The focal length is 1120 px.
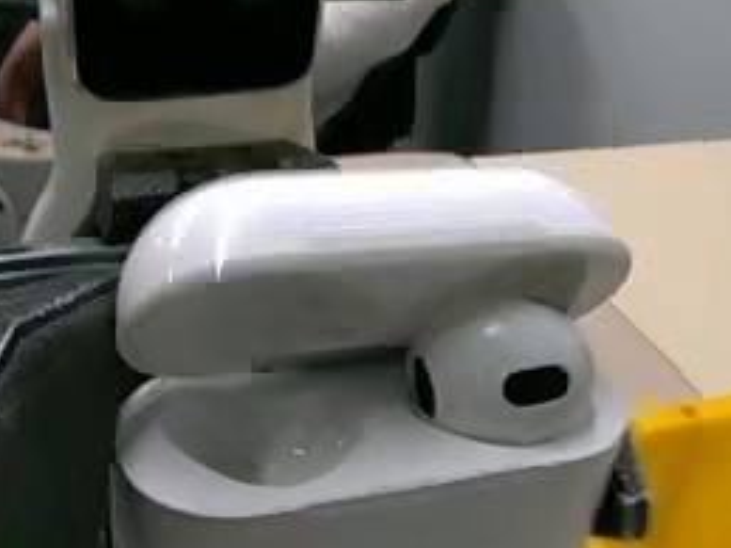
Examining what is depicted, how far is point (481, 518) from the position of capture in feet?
0.335

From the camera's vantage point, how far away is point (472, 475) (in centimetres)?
9.9

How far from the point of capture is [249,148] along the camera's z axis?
19.4 centimetres

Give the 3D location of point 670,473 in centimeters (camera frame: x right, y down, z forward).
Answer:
(10.0, 6.5, 36.4)

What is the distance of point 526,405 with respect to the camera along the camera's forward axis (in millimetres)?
100

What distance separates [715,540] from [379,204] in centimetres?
32.6

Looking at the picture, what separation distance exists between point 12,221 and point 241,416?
16.8 cm

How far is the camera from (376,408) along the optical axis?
0.104m

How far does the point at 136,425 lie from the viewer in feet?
0.336

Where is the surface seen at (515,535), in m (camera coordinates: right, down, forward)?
(0.014, 0.024, 0.105)

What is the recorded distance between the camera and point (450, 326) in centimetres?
10.2

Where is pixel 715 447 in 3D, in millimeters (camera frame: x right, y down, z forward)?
(116, 58, 367)

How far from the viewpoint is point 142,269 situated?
0.314ft

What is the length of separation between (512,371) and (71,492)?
39mm

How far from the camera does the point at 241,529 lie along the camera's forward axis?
0.097 meters
